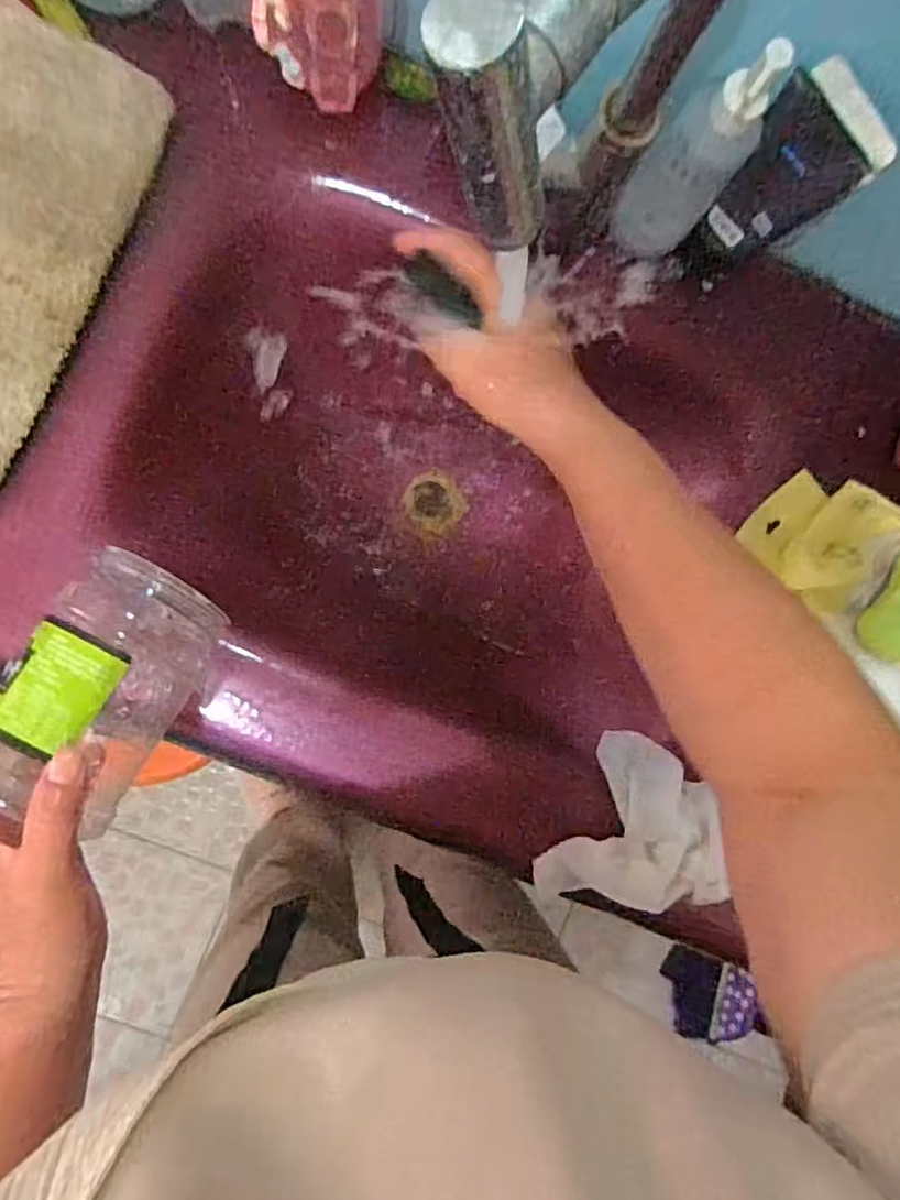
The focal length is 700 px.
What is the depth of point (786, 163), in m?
0.440
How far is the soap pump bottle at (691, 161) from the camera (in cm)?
42.8
